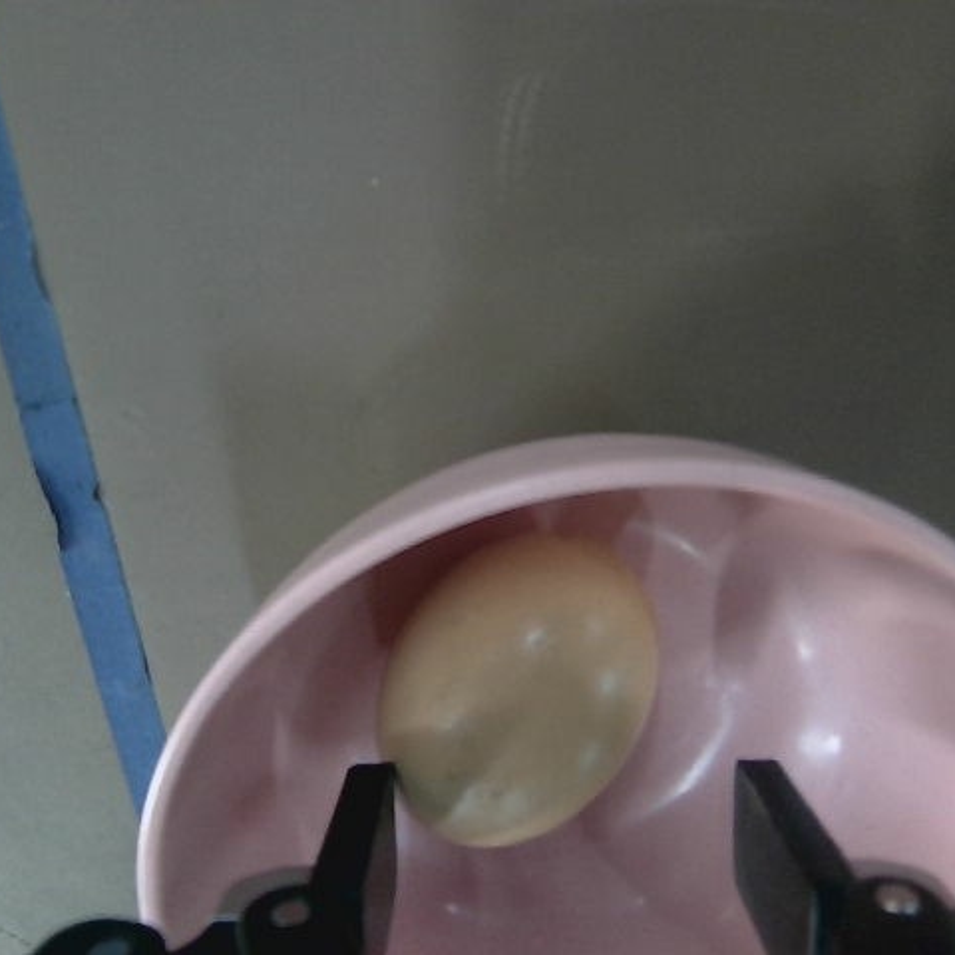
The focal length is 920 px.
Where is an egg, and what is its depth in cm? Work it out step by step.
Location: (520, 671)
Edges: (407, 798), (632, 573)
Size in the image = √((632 − 407)² + (798 − 573)²) = 318 px
Actual size ≈ 5.1 cm
Depth = focal length × actual size / size in the image = 920 × 5.1 / 318 = 14.8 cm
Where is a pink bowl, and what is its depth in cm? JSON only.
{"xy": [838, 645], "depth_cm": 15.8}
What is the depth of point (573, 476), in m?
0.107
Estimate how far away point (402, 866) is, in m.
0.173
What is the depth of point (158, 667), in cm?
17.4
